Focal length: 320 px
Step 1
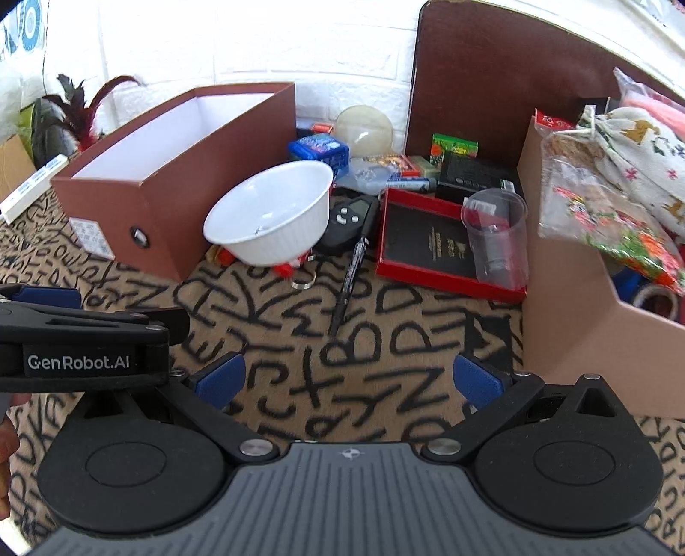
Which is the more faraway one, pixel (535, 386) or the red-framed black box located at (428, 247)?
The red-framed black box located at (428, 247).

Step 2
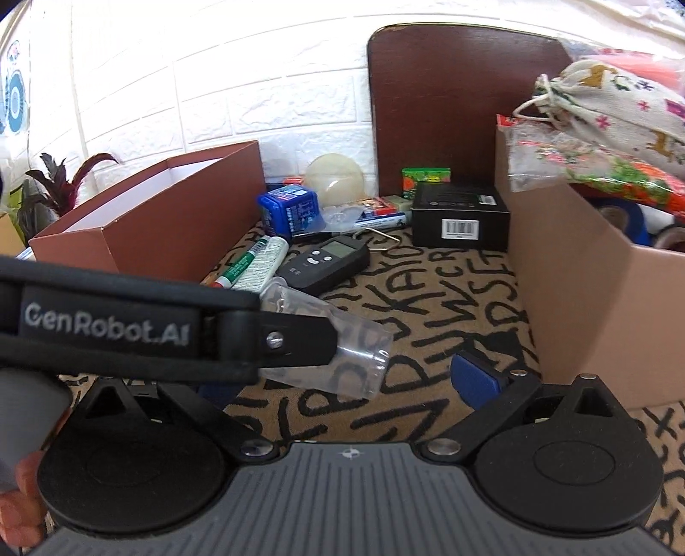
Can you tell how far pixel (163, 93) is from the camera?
409 mm.

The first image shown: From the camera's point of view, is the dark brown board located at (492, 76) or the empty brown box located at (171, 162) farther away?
The dark brown board.

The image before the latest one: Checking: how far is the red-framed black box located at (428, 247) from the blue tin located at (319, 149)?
167 mm.

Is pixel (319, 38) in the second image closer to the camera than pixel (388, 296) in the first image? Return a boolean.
False

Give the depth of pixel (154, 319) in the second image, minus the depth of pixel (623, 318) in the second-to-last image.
-71 mm.

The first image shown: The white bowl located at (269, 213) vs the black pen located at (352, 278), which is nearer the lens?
The black pen.

